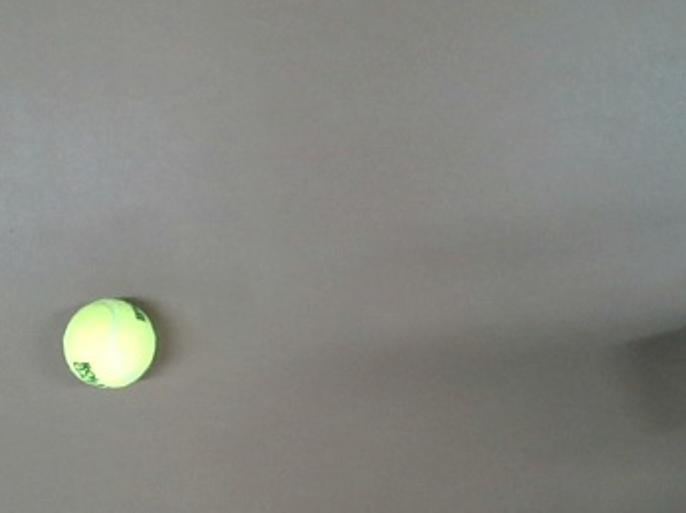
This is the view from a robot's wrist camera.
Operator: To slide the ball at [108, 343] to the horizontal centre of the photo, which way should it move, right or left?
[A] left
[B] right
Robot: B
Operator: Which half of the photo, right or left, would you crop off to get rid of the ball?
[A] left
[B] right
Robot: A
